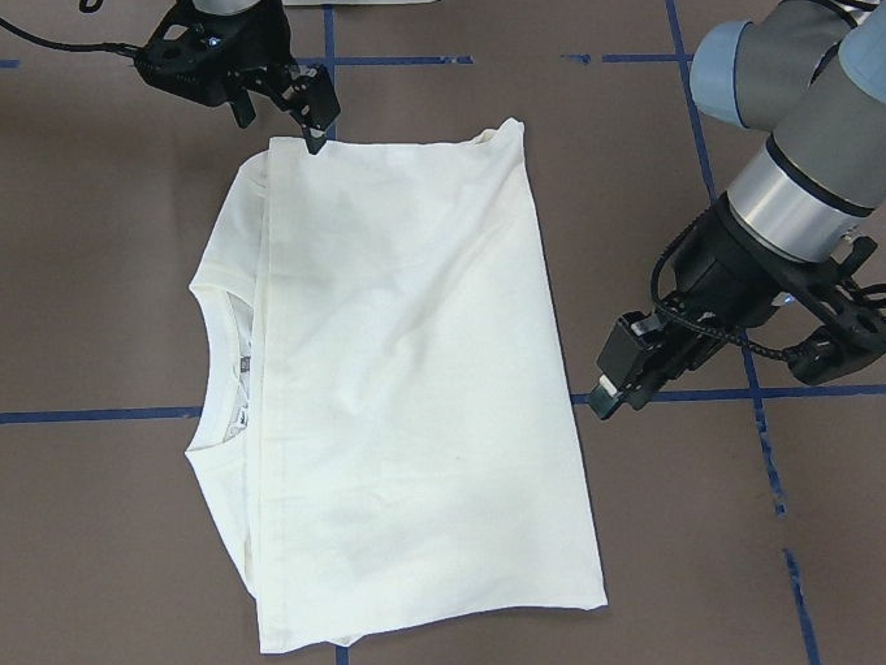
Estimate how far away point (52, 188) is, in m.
0.919
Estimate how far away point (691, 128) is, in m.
0.982
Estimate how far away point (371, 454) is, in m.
0.805
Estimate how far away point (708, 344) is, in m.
0.621
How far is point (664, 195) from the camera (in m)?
0.953
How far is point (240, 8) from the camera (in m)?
0.728
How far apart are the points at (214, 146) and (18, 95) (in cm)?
22.0
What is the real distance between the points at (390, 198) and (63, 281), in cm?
33.2
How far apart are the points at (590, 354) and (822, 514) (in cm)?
25.0
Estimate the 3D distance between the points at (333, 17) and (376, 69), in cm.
8.5
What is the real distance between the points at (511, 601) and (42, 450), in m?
0.435
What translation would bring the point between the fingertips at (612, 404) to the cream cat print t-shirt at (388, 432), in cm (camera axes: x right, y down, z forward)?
-17.0, 4.3, 13.7
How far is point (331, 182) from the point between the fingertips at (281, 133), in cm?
7.1
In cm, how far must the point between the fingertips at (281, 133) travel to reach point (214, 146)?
9.7
